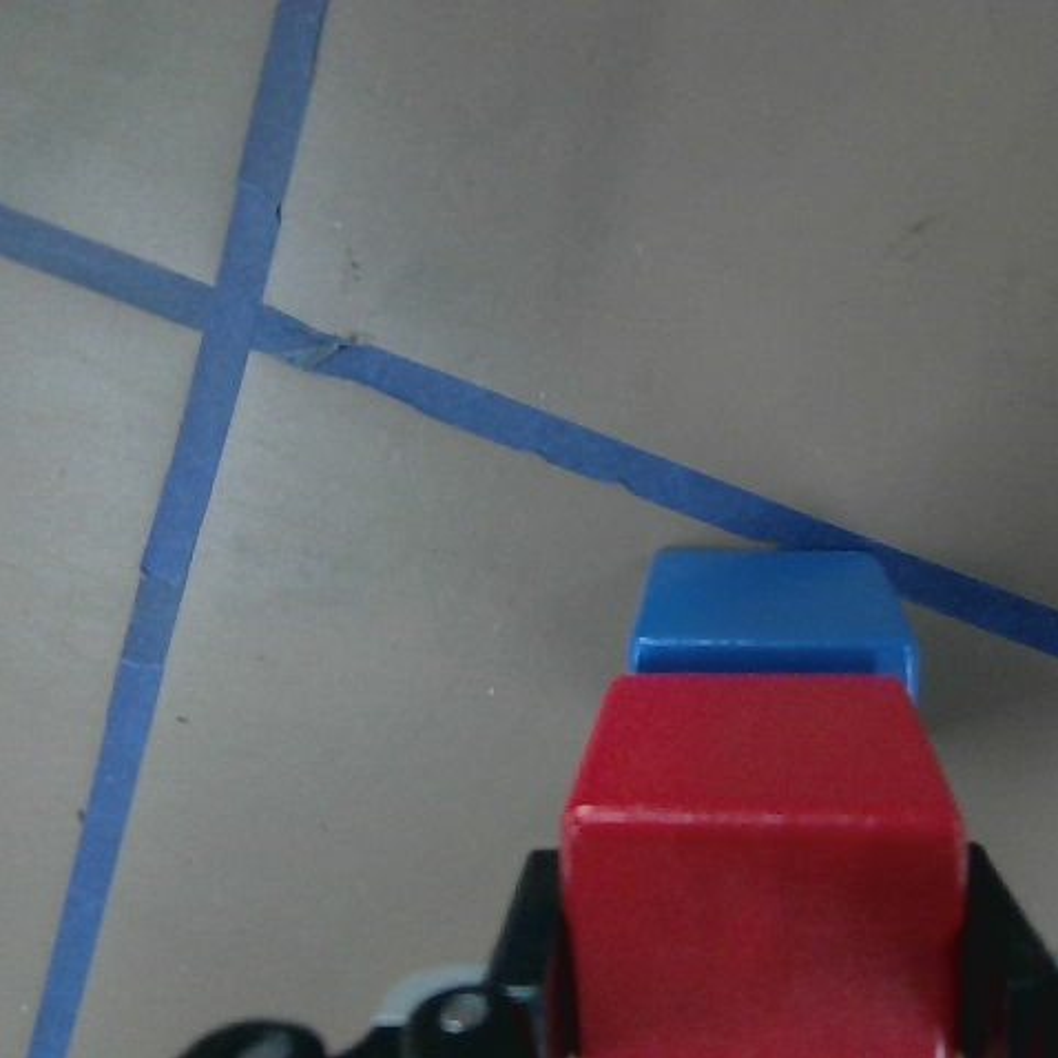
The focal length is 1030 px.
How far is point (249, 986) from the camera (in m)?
0.26
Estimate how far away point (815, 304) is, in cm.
20.6
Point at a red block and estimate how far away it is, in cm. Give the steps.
Position in the image: (766, 839)
Edges: (565, 868), (963, 868)
Span in the image = 963 - 565 = 398 px
Actual span ≈ 5.3 cm
Distance from the camera = focal length × actual span / span in the image = 1030 × 5.3 / 398 = 13.7 cm
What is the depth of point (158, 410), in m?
0.22
